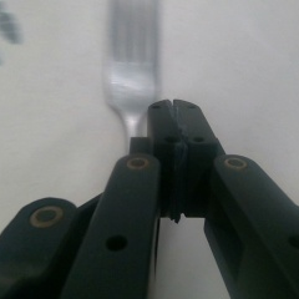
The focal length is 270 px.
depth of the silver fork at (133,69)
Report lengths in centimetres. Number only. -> 12.1
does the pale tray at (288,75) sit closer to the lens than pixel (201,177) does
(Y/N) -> N
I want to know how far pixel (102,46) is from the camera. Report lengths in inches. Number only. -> 4.7
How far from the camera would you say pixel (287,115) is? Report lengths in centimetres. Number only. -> 13.2
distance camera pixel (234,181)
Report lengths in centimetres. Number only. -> 7.3
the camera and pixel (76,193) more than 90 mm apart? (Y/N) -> Y
